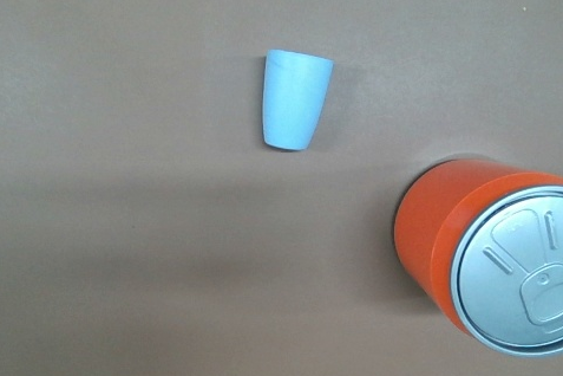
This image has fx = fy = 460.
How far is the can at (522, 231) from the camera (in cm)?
42.2
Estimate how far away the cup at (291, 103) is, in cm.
51.8
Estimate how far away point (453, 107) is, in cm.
57.4
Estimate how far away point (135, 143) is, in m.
0.595
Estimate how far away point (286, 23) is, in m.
0.556
